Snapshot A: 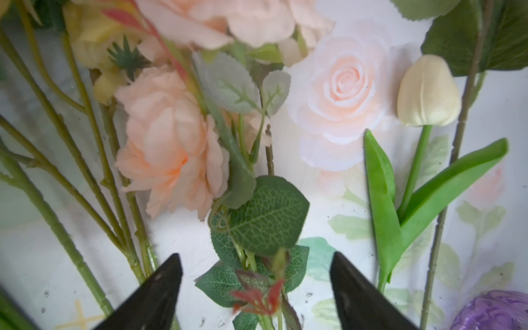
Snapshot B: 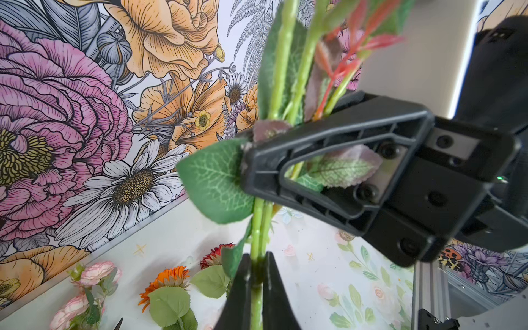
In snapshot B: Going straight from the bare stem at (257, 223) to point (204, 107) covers 53 cm.
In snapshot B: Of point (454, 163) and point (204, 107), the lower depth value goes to point (454, 163).
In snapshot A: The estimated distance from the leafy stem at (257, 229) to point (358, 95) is 12 cm.
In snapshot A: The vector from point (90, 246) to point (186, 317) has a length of 8 cm.
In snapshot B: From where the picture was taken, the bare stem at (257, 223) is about 9 cm away.
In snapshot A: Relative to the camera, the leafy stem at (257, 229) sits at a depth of 8 cm.
